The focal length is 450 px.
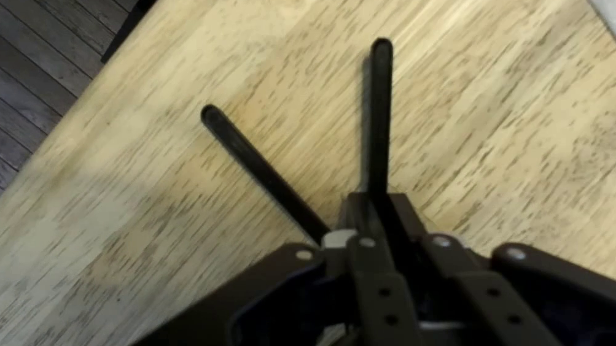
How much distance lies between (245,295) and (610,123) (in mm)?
159

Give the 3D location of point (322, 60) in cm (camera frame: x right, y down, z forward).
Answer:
(0.5, -4.2, 16.7)

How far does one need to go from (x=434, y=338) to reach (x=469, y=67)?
0.371 ft

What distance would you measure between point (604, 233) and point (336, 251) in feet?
0.406

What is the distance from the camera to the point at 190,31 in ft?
0.535

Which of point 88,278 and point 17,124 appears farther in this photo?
point 17,124

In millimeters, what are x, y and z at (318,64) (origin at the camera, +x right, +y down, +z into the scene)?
(4, -41, 167)

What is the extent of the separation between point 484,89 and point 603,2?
5.2cm

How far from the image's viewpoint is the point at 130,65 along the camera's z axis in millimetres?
164

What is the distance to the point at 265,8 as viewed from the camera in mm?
163

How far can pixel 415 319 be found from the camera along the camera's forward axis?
0.297ft

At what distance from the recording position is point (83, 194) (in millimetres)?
169

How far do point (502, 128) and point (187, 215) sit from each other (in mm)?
126

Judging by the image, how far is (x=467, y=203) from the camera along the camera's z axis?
180 millimetres

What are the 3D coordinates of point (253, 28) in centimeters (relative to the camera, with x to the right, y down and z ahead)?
(-2.0, -5.3, 16.4)

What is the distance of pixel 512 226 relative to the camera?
183mm

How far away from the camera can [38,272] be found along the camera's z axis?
173 mm

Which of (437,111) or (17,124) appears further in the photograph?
(17,124)

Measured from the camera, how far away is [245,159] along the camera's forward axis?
0.168 meters
